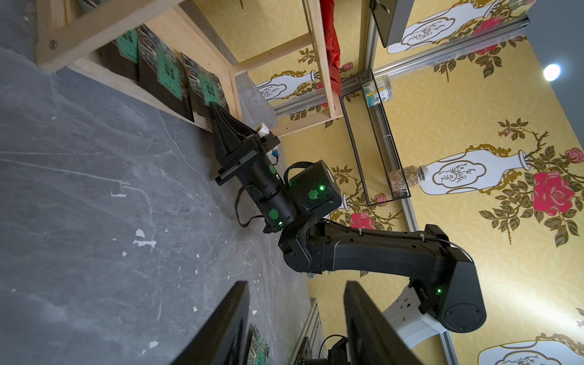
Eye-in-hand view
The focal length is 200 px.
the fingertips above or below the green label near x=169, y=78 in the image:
Below
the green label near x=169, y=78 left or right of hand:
Left
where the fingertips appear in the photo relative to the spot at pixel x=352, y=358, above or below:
Above
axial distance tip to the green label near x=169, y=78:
210 millimetres
